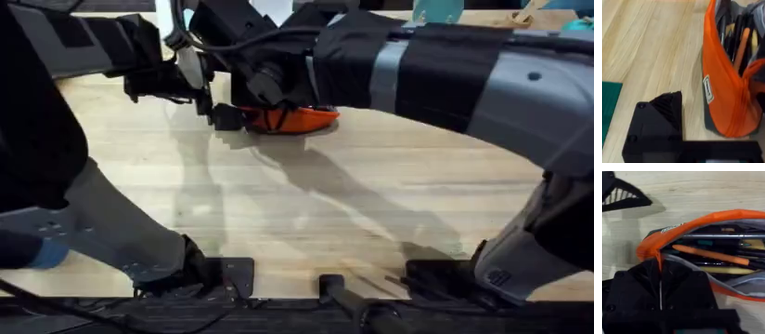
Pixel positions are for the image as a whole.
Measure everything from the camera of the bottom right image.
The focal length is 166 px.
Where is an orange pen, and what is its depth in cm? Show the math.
Pixel: (711, 255)
Edges: (672, 246), (749, 262)
Size in pixels = √((749 - 672)² + (262 - 246)²) = 79 px
Actual size ≈ 11.3 cm
Distance from the camera = focal length × actual size / size in pixels = 166 × 11.3 / 79 = 23.7 cm
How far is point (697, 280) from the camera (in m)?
0.13
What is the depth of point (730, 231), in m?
0.25
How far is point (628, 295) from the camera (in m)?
0.12
